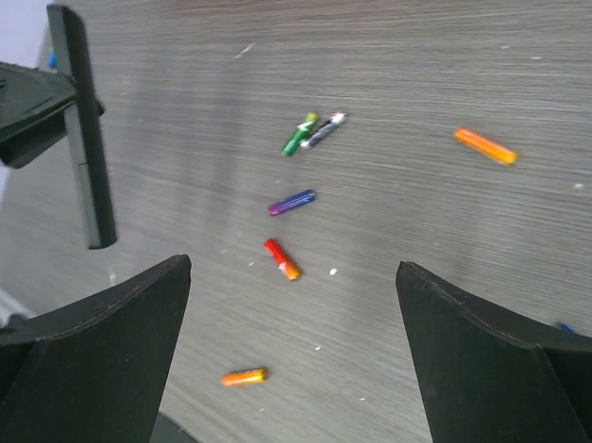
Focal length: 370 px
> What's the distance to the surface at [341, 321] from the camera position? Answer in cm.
About 28.6 cm
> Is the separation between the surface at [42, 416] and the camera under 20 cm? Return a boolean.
True
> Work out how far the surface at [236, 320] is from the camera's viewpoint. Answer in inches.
About 13.2 in
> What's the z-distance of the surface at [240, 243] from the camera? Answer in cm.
About 34.3 cm
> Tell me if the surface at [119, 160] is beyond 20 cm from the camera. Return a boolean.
True
